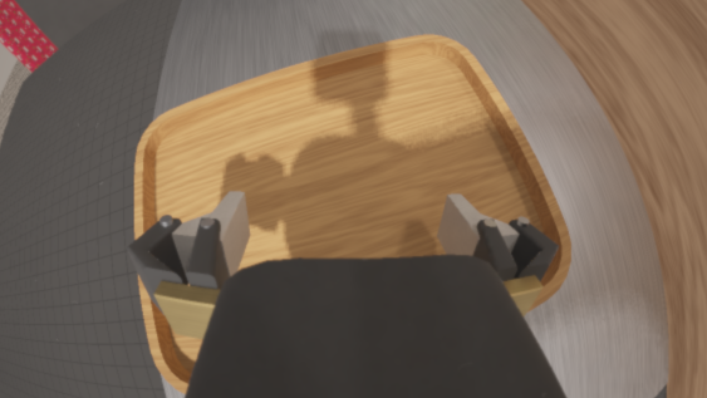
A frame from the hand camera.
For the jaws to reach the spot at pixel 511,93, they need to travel four inches to the right, two inches up and two inches forward.
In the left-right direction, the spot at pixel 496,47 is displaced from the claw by five inches to the right.
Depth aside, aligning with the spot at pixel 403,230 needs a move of one inch to the right and one inch down.
